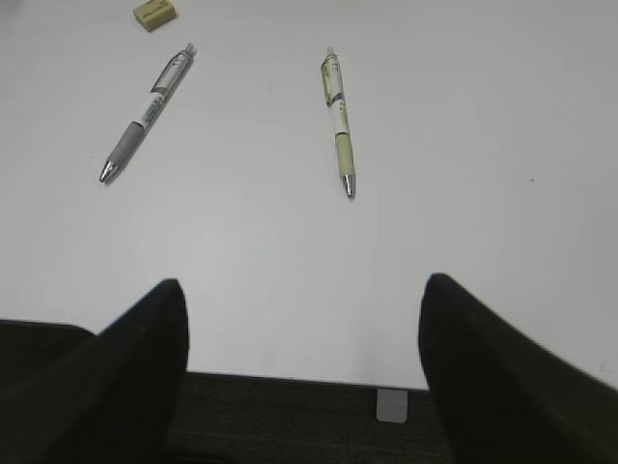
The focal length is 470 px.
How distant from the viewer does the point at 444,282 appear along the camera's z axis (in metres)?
0.113

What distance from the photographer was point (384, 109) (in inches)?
15.57

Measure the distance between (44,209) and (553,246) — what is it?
1.230 feet

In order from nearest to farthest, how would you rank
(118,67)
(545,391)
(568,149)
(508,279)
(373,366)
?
(545,391), (373,366), (508,279), (568,149), (118,67)

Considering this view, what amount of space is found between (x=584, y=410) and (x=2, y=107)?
17.92 inches

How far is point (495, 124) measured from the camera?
39.0 cm

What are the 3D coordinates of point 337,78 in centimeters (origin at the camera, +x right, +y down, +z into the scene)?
(2.2, -11.3, 39.8)

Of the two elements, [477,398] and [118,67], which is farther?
[118,67]

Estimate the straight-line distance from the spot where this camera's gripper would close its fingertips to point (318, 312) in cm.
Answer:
20.7

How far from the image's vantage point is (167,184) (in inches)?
14.37

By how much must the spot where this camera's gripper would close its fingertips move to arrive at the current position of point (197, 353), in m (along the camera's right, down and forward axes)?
(-0.073, 0.066, 0.191)

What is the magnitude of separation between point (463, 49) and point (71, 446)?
43.4 cm

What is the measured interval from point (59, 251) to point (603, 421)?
13.96 inches

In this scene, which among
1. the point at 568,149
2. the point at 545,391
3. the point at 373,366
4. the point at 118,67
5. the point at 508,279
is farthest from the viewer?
the point at 118,67

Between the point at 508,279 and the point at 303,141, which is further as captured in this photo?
the point at 303,141

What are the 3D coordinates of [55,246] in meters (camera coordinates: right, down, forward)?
(-0.184, 0.024, 0.344)

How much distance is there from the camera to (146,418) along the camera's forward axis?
0.093m

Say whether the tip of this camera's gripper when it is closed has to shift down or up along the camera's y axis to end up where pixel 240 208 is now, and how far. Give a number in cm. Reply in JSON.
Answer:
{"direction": "up", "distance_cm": 3.0}

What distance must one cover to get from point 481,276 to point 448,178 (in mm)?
80

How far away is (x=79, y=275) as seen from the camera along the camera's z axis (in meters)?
0.334

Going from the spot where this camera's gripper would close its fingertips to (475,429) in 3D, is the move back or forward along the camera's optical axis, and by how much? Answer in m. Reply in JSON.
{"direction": "back", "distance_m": 0.031}

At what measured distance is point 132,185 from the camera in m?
0.365

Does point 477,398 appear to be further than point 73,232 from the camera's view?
No

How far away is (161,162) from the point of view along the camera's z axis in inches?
14.70

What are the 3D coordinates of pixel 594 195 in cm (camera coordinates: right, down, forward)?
(21.5, -1.4, 36.3)

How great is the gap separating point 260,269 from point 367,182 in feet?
0.350

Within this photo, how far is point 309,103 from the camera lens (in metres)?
0.398
